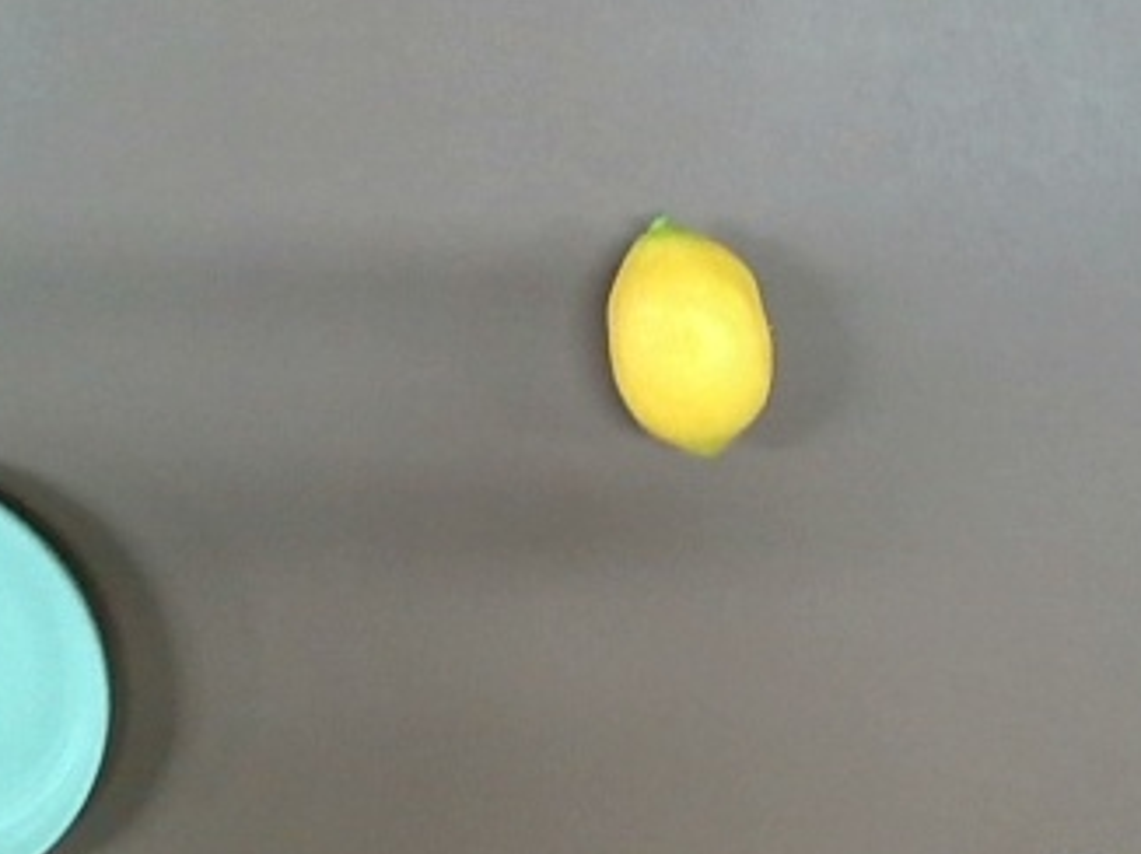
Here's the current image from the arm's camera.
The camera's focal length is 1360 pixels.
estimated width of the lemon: 6.2cm
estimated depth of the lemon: 49.1cm
